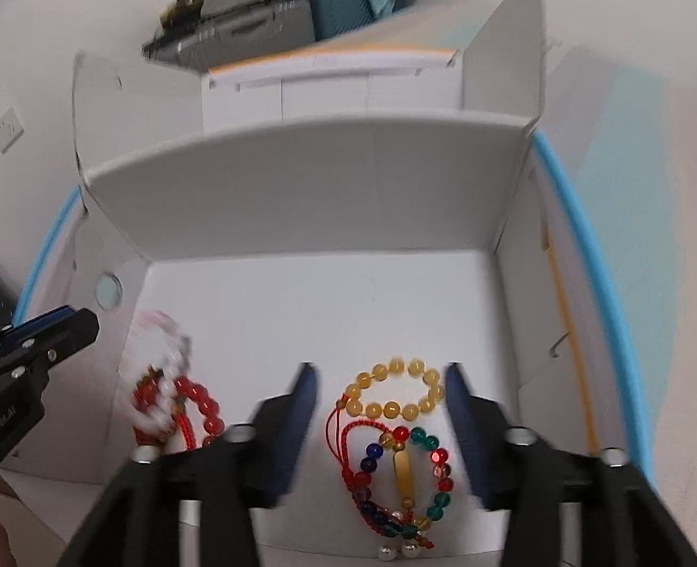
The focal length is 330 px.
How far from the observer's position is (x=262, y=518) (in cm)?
16.5

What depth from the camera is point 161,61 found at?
0.565 meters

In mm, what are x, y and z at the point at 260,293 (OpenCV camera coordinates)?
(-71, 8, 257)

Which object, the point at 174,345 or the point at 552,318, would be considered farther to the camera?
the point at 174,345

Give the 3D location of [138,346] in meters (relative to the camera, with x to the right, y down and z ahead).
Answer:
(-0.189, 0.054, 0.247)

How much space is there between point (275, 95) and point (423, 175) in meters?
0.282

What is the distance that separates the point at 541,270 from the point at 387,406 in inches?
4.84

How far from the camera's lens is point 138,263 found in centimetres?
27.8

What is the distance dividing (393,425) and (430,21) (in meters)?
1.057

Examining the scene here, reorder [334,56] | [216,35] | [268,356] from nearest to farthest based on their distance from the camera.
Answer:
[268,356], [334,56], [216,35]

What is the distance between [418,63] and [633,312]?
0.361m

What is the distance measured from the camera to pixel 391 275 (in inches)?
9.82

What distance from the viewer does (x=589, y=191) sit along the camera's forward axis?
29.3 centimetres

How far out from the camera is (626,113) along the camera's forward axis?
43.1 centimetres

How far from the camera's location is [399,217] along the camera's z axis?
228 mm

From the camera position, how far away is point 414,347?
0.216 m

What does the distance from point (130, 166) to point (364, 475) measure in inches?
10.32

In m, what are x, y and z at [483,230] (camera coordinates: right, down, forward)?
(0.099, -0.040, 0.228)

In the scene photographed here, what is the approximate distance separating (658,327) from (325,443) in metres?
0.287

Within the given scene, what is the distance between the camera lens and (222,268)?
0.276 metres

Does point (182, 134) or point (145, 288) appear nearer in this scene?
point (145, 288)

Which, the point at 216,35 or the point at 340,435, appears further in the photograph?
the point at 216,35

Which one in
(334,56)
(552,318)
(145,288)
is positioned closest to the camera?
(552,318)
